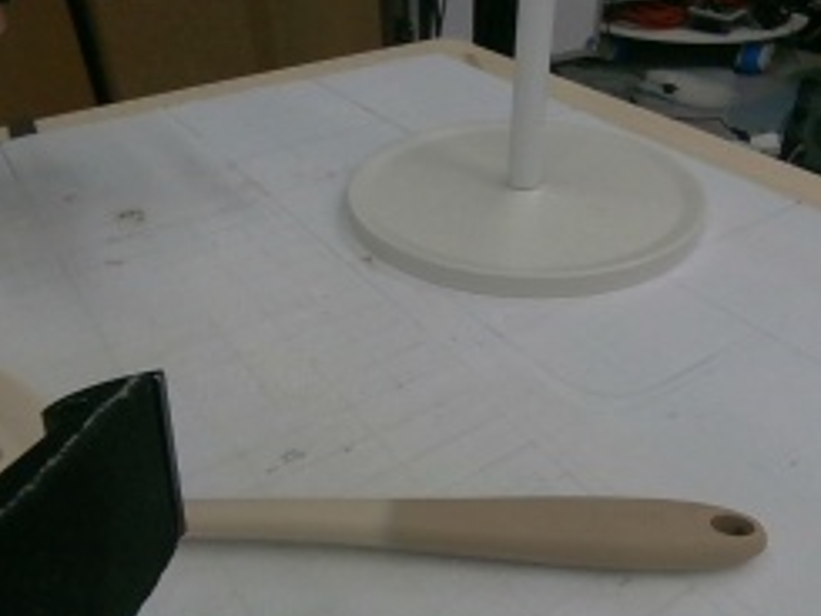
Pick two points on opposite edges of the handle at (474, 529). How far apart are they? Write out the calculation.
Real size ≈ 1.8 cm
Opposite edges: (473, 558), (477, 501)
Size in the image = √((477 − 473)² + (558 − 501)²) = 57 px
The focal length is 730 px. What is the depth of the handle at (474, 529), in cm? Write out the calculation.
Distance from the camera = focal length × real size ÷ size in the image = 730 × 1.8 ÷ 57 = 23.1 cm
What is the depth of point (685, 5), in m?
2.540
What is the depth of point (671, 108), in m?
2.237
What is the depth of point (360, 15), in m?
1.826
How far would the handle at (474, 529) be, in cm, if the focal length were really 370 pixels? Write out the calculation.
Distance from the camera = focal length × real size ÷ size in the image = 370 × 1.8 ÷ 57 = 11.7 cm
